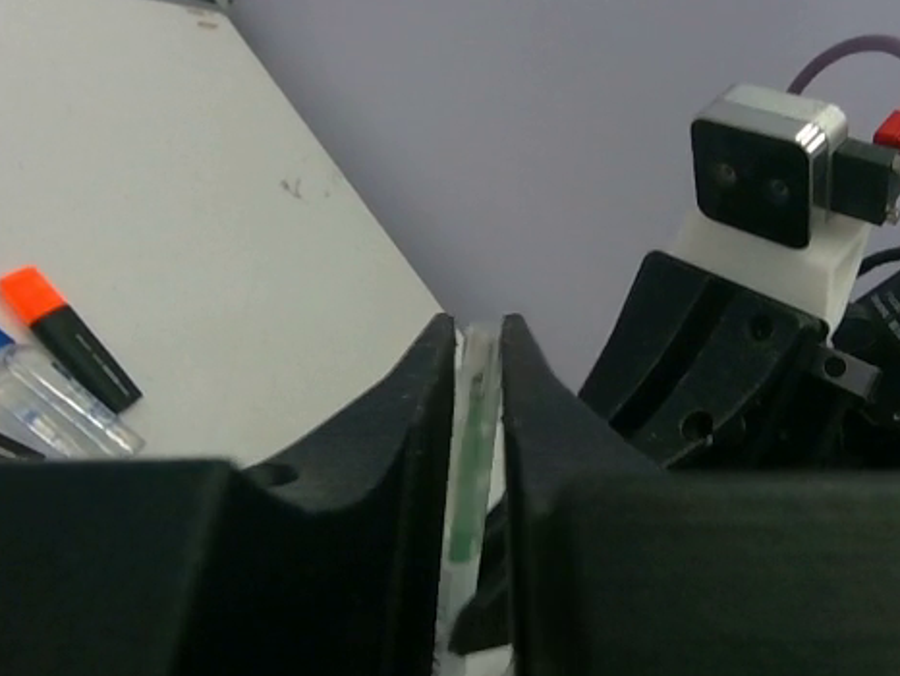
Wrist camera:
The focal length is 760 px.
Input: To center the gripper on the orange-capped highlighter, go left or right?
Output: left
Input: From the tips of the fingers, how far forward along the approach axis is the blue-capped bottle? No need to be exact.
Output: 13 cm
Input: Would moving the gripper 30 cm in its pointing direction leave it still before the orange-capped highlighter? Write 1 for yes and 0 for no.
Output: 0
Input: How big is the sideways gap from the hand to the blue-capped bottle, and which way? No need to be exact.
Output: left: 25 cm
